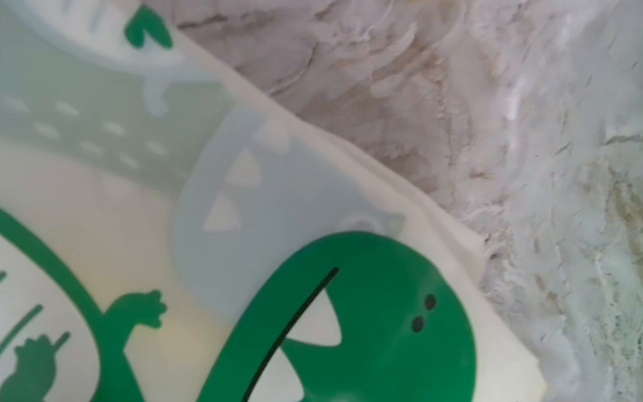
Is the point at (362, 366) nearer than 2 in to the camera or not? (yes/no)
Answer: No
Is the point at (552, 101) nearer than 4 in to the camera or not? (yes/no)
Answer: No
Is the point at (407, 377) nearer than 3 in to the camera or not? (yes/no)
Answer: No
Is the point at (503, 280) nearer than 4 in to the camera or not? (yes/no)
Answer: No
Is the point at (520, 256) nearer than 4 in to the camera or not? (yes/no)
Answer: No
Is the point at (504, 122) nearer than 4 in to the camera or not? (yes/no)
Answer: No
